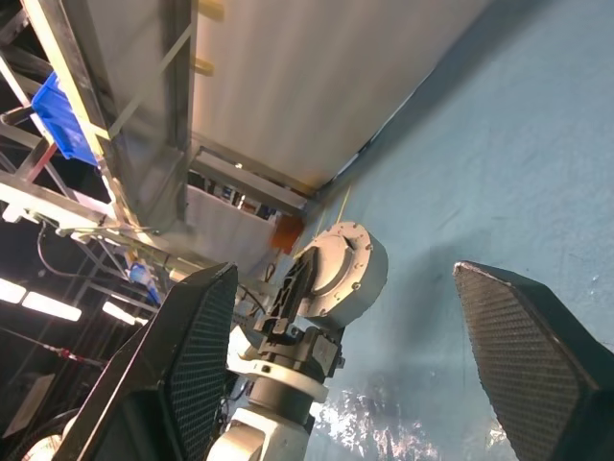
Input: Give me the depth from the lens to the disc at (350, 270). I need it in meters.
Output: Approximately 0.276m.
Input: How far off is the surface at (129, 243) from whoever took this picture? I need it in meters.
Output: Somewhere near 0.893m.
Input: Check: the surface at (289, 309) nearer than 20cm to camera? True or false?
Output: false
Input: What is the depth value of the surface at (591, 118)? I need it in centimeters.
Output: About 25.9cm from the camera.
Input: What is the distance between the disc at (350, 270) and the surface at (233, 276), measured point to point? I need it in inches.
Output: Best guess: 7.2in.
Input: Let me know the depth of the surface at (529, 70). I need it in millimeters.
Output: Roughly 357mm.
